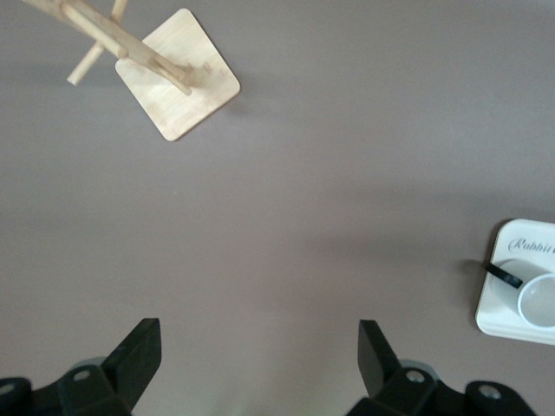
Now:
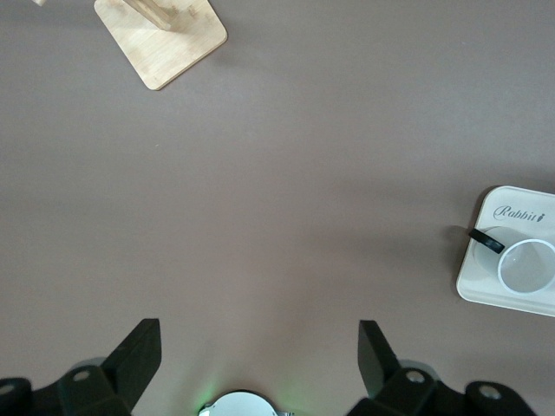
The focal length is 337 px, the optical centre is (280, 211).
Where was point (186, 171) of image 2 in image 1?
[203, 216]
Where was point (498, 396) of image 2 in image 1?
on the gripper
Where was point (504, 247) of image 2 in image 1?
[522, 282]
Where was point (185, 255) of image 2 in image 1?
[204, 297]
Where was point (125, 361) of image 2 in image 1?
on the gripper
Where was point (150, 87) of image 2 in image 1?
[168, 138]
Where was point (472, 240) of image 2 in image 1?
[488, 274]
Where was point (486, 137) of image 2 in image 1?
[495, 173]
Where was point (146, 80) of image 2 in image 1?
[164, 131]
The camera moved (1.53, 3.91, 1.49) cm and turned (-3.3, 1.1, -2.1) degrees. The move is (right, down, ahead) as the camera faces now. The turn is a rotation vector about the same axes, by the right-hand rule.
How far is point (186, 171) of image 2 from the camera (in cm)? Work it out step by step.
In image 1: (203, 216)
Lens distortion: small
With the camera's turn undone = (203, 216) rotated by (3.3, -1.1, 2.1) degrees = (196, 194)
Shift in y = 194 - 171 = 23 px
Pixels from centre = 194 - 211 = -17 px
Depth = (focal length × move down - pixels from centre × move ahead) / shift = (337 × 3.91 - (-17) × 1.49) / 23 = (1317.67 - (-25.33)) / 23 = 1343 / 23 = 58.4 cm
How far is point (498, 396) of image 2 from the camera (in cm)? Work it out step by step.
In image 1: it moves with the camera, so can't triangulate
Depth ≈ 9.3 cm
